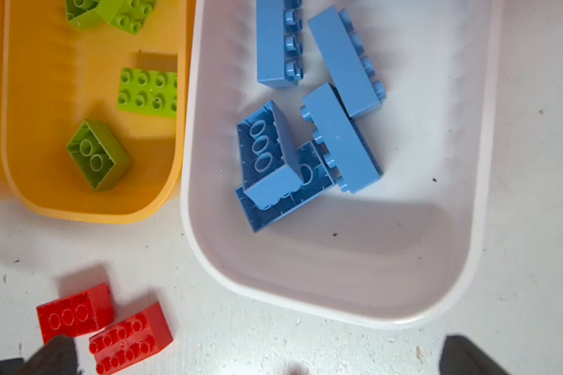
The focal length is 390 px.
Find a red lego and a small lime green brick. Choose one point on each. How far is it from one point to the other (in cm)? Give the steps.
Red lego: pixel (137, 336), depth ≈ 30.8 cm
Small lime green brick: pixel (94, 148), depth ≈ 32.4 cm
Gap across the image ≈ 14.3 cm
Depth gap = 32.4 - 30.8 = 1.6 cm
Total distance = √(gap across the image² + depth gap²) = √(14.3² + 1.6²) = 14.4 cm
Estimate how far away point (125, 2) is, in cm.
30.6
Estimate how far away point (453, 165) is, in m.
0.233
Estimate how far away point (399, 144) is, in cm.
25.5
